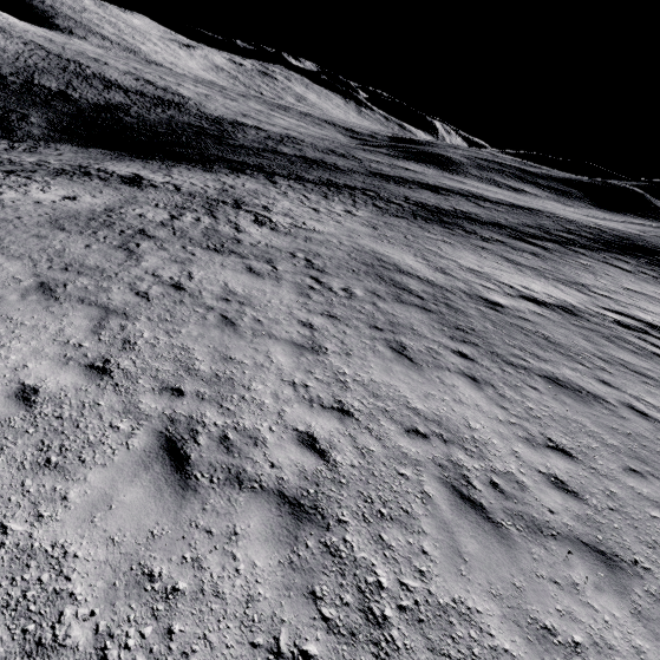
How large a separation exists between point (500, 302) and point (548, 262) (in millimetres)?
13046

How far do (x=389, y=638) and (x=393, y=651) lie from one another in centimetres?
10

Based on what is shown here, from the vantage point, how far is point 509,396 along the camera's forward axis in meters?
8.73

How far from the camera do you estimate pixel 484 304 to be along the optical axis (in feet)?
49.0

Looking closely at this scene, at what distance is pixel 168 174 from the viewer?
104ft

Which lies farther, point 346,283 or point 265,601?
point 346,283

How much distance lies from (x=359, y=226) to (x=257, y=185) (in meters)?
12.7

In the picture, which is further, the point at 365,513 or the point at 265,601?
the point at 365,513

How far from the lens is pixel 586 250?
103 feet

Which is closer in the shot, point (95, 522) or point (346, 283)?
point (95, 522)

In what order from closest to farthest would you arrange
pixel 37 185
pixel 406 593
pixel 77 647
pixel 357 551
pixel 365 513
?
1. pixel 77 647
2. pixel 406 593
3. pixel 357 551
4. pixel 365 513
5. pixel 37 185

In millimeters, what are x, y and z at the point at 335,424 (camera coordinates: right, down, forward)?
(85, 1550, 6355)

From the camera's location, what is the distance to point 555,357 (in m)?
11.6

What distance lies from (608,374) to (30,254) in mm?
16468

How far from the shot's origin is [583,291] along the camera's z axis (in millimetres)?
21343

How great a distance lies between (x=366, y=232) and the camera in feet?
76.4

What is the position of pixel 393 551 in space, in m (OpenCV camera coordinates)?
(0.73, 2.58, 4.58)

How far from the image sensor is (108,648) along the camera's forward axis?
10.2 ft

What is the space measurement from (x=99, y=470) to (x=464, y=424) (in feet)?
19.6

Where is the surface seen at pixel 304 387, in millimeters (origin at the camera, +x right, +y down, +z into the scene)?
(-496, 1061, 7077)

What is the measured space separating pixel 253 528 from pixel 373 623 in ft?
5.02

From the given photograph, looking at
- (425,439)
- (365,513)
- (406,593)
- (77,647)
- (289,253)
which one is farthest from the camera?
(289,253)

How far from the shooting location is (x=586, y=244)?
3339 cm
